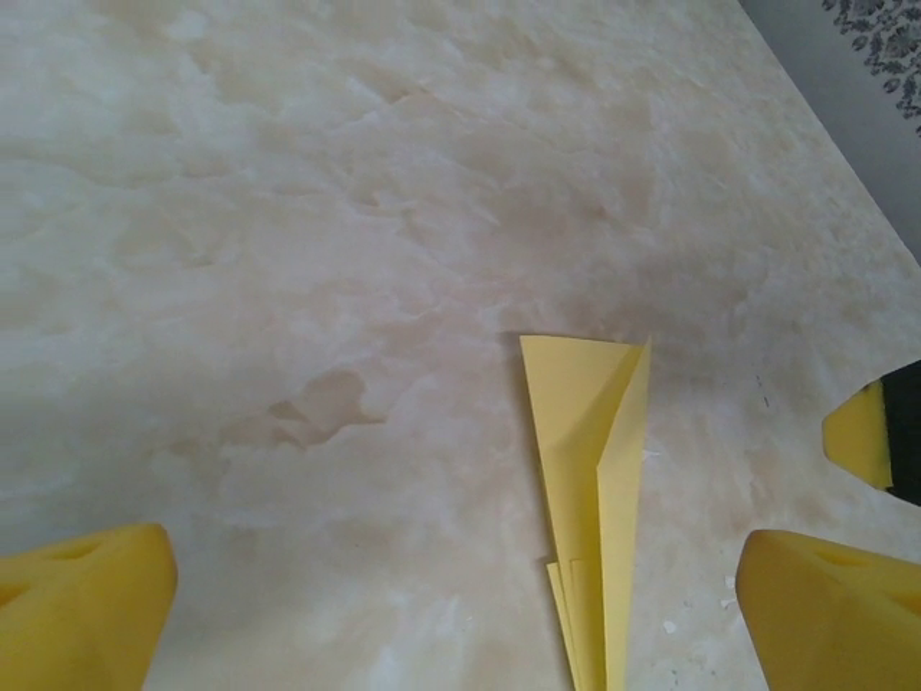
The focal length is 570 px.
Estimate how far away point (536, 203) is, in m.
0.330
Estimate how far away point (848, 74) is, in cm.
61.1
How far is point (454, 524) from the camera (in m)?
0.225
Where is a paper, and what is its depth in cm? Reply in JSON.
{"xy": [586, 385], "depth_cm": 27.4}
